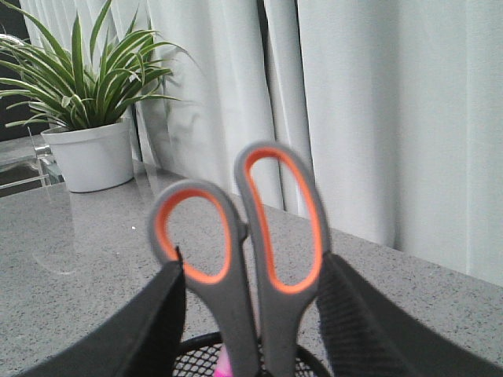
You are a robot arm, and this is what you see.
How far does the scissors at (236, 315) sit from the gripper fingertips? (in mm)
Roughly 11 mm.
